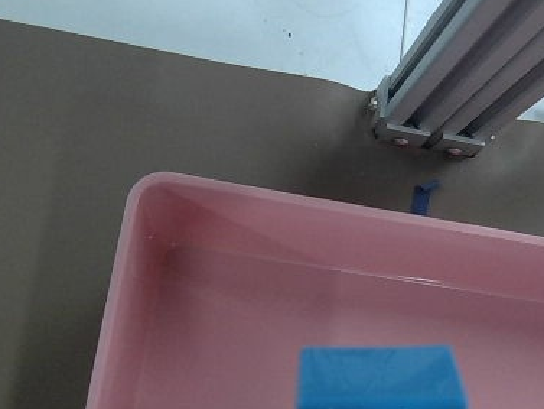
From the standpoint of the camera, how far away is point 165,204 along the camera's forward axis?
299 mm

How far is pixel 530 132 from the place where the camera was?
411 millimetres

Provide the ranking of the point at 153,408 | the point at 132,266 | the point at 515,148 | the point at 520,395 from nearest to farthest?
1. the point at 132,266
2. the point at 153,408
3. the point at 520,395
4. the point at 515,148

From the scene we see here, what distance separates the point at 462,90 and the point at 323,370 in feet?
0.679

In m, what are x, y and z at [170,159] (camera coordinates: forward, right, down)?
(0.381, -0.056, -0.025)

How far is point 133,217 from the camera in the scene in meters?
0.269

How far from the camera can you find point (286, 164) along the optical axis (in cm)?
38.8

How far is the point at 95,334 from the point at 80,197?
74 millimetres

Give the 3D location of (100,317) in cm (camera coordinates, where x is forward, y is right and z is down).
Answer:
(35.6, -8.9, 5.9)

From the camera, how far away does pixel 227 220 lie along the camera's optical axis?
31.4 cm

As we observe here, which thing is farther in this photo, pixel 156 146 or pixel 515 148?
pixel 515 148

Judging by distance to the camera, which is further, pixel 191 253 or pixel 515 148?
pixel 515 148

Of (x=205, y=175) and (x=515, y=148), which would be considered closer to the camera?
(x=205, y=175)

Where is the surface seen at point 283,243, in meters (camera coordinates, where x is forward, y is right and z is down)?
(0.339, 0.006, 0.020)

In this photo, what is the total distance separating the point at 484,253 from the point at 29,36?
273 mm

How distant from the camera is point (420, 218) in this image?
283mm

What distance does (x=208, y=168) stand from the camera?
1.254 ft

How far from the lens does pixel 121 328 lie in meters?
0.277

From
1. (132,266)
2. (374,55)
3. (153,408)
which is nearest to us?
(132,266)

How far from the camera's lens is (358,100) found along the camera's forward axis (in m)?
0.402

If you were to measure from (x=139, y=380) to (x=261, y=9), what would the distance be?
0.310m

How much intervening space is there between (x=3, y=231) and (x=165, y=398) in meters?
0.120

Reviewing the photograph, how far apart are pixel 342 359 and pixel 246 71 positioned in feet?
0.866
